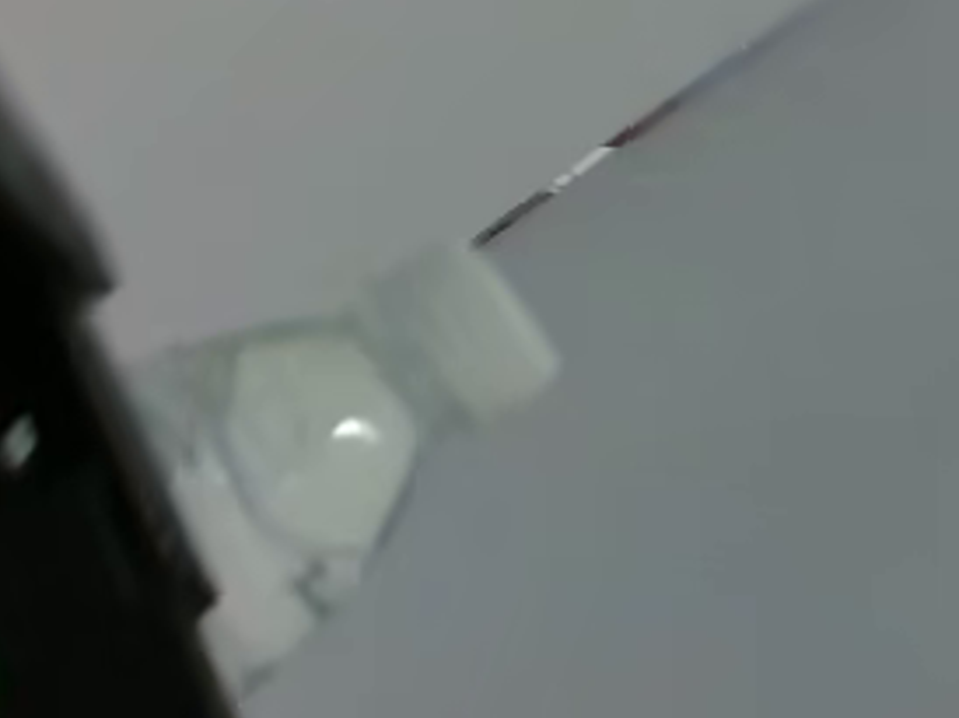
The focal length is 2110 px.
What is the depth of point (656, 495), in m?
0.716
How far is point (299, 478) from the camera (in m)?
0.348
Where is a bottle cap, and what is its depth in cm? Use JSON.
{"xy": [446, 306], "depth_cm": 35.2}
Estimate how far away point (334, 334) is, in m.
0.360
